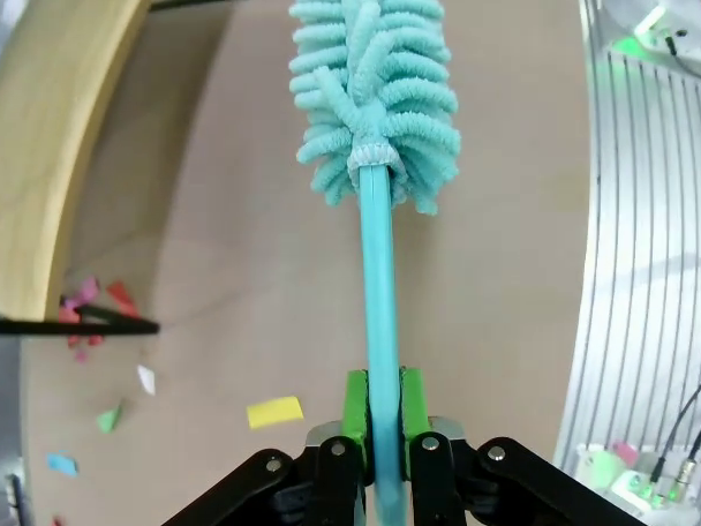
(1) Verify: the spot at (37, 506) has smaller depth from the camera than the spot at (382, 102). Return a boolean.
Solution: false
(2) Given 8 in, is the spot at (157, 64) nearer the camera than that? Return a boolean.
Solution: false
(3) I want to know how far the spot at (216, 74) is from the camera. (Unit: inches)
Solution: 16.5 in
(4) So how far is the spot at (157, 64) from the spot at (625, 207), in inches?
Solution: 25.0 in
